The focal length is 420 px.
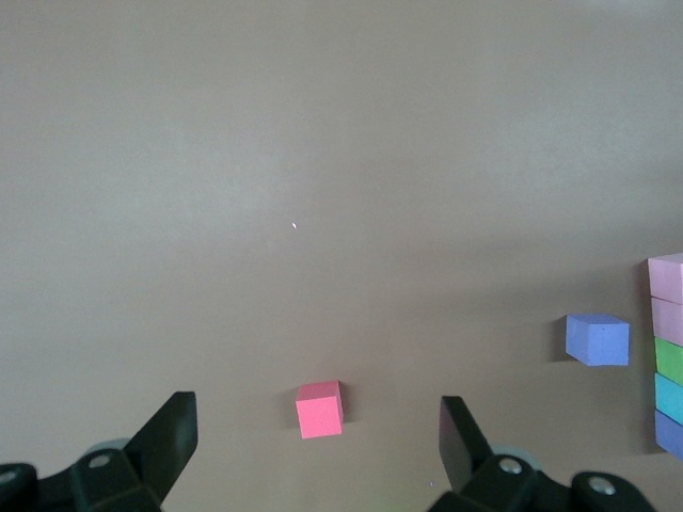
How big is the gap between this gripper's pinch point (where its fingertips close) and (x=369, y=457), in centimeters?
57.7

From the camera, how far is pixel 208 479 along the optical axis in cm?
68.4

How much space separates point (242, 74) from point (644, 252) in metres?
0.667

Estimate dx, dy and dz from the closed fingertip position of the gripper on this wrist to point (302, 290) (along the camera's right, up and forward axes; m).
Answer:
(-0.055, 0.016, 0.480)

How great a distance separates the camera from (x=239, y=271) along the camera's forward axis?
2.101 ft

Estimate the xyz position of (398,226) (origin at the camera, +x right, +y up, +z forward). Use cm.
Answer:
(8.2, 5.2, 63.1)

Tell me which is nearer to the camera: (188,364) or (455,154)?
(455,154)

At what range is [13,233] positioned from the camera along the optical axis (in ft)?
2.083

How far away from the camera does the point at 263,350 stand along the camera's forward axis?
656 millimetres

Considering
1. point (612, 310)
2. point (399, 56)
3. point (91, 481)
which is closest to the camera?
point (91, 481)

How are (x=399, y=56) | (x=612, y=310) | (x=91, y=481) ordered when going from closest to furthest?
1. (x=91, y=481)
2. (x=399, y=56)
3. (x=612, y=310)

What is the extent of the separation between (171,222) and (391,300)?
14.13 inches

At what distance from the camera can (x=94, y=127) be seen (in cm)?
61.5

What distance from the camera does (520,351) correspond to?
654 mm

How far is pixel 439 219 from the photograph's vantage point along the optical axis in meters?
0.629

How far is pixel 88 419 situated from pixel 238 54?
625 mm

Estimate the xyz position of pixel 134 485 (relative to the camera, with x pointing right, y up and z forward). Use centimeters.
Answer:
(-4.8, -5.1, 9.3)

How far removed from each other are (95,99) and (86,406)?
485mm

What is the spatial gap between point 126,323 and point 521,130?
26.67 inches

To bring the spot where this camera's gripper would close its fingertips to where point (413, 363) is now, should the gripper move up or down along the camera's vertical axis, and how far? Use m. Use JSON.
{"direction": "down", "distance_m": 0.101}

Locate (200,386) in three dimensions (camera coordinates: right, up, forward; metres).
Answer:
(-0.233, -0.203, 0.664)

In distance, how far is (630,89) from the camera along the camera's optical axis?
605 mm

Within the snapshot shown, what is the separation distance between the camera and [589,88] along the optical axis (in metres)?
0.605

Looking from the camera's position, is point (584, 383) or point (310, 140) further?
point (584, 383)

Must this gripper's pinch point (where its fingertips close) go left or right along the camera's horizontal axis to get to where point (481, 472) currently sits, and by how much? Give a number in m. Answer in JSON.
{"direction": "right", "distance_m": 0.046}

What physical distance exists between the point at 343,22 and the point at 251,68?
0.149m
